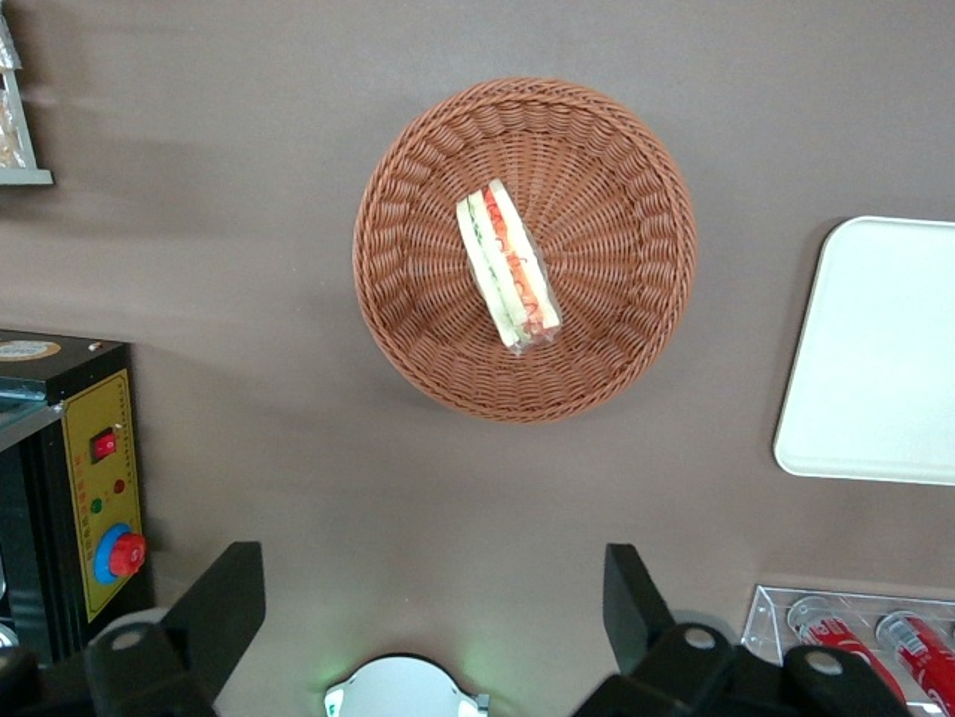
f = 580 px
> the basket at (627, 312), width
I need it in mm. Number only.
291
> From this vantage point, how far off is the basket at (627, 312)? I need it in mm. Number only.
545
